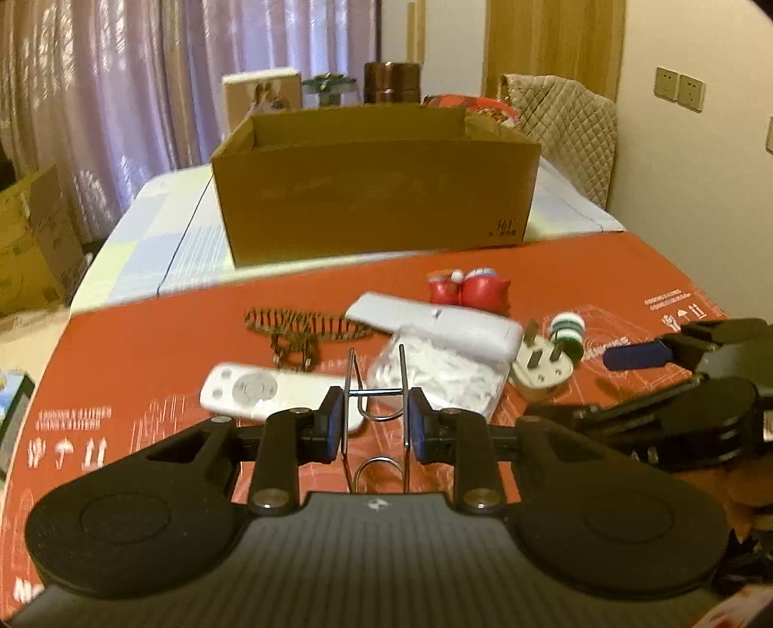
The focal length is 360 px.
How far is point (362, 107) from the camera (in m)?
0.457
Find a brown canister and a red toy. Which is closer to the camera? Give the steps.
Brown canister: pixel (390, 81), depth ~ 55.8 cm
Red toy: pixel (479, 289), depth ~ 28.0 cm
Comparison: 28.0 < 55.8
Closer to the camera: red toy
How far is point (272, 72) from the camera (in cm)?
50.6
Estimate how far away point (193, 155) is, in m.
1.248
